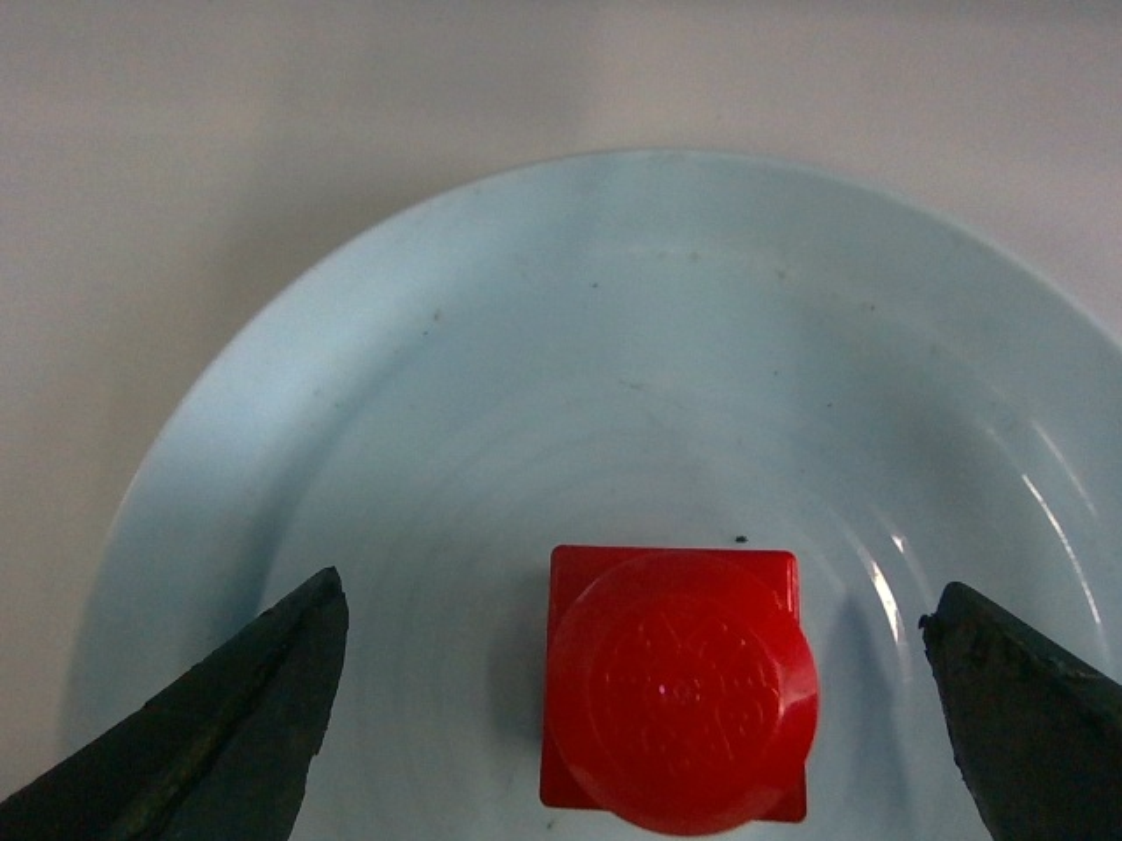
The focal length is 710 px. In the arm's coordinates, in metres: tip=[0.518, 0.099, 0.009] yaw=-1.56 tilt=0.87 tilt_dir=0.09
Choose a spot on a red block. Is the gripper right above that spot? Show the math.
Red block: pixel (675, 687)
Going straight down, the gripper lands at: (635, 589)
Gap right in the picture ≈ 0.005 m
Gap up in the picture ≈ -0.013 m
Picture right, in the arm's axes = (cos(yaw), sin(yaw)) = (cos(-1.56), sin(-1.56)) = (0.011, -1.000)
Picture up, in the arm's axes = (-sin(yaw), cos(yaw)) = (1.000, 0.011)
Move = gap right * picture right + gap up * picture up = 0.005 * (0.011, -1.000) + (-0.013) * (1.000, 0.011) = (-0.013, -0.005) m
New position = tip + move = (0.518, 0.099) + (-0.013, -0.005) = (0.505, 0.094) m
Length of the move = sqrt((-0.013)^2 + (-0.005)^2) = 0.014 m
Lined up (within 0.02 m)? 0.014 < 0.02, so yes
